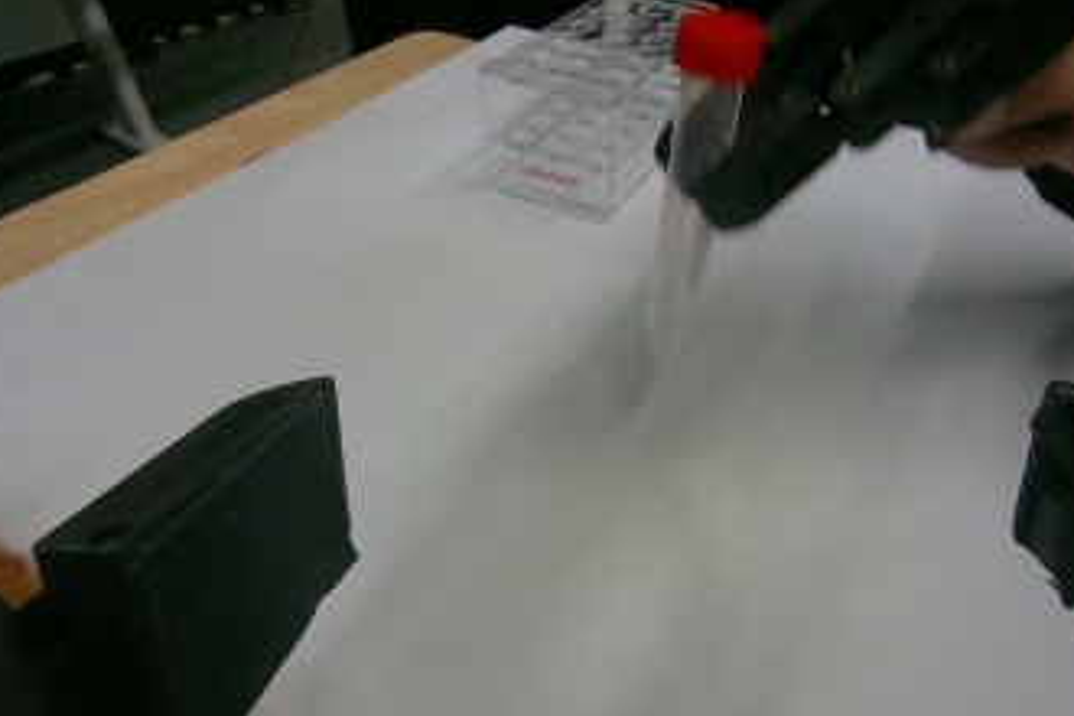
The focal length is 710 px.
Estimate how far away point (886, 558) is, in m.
0.255
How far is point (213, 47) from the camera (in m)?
2.046
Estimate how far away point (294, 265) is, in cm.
36.0
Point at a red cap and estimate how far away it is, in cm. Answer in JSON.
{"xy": [717, 47], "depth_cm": 16.3}
